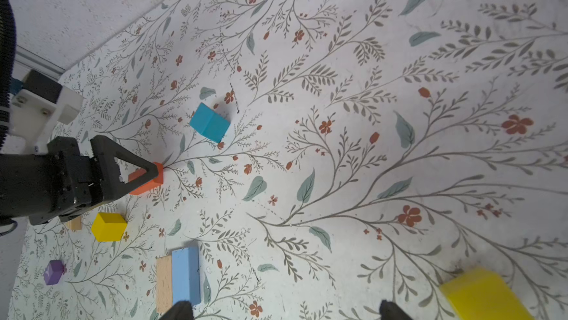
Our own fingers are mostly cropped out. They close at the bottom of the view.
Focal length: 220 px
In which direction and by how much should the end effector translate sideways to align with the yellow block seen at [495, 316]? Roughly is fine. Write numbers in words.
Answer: right one hundred seventeen millimetres
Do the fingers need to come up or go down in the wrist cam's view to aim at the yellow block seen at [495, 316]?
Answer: down
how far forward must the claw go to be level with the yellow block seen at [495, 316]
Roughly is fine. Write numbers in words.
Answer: fifteen millimetres
